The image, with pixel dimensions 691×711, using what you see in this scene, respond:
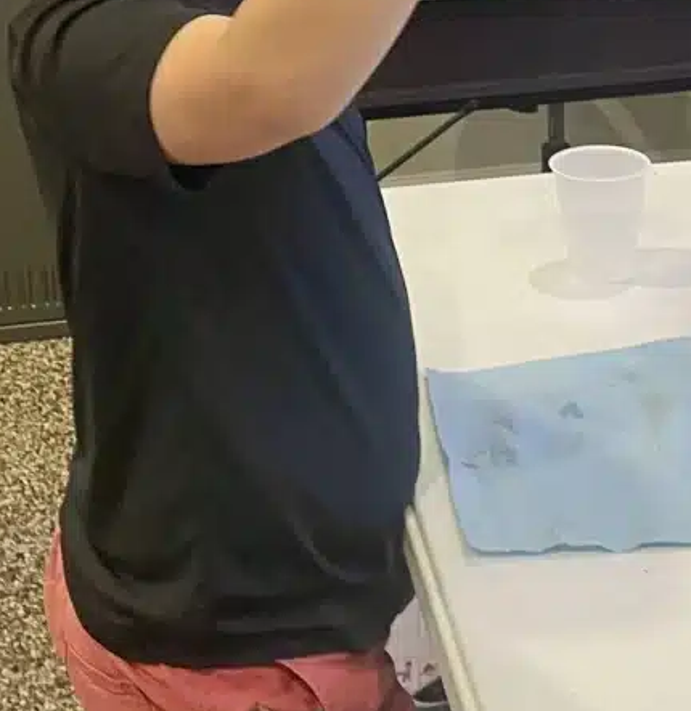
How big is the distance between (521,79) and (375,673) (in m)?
1.52

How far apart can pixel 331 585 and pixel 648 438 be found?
0.24 meters

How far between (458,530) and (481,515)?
0.06ft

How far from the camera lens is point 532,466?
1290 mm

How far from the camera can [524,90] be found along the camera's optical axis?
2.66 meters

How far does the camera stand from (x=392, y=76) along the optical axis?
8.70 ft

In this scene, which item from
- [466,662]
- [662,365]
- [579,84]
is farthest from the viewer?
[579,84]

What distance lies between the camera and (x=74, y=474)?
1382 millimetres

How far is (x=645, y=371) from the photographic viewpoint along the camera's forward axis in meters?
1.40

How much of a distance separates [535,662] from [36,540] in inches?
74.3

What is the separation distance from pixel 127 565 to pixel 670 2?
5.31 ft

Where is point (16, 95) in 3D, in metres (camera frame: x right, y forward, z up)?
(-0.19, 1.14, 0.15)

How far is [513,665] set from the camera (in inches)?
42.6

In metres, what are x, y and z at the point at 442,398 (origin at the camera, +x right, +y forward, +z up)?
(0.07, 1.40, -0.03)

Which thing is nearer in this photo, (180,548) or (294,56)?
(294,56)

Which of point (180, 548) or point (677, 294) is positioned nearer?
point (180, 548)

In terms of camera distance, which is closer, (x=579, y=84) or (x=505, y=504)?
(x=505, y=504)

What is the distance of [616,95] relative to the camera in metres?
2.66

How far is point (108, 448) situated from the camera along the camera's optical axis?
1.26 meters

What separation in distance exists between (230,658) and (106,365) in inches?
8.0

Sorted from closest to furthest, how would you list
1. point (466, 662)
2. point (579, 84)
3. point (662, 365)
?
point (466, 662)
point (662, 365)
point (579, 84)

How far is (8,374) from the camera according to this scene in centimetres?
348

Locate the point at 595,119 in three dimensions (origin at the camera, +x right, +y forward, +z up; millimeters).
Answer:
(506, 3880, 477)
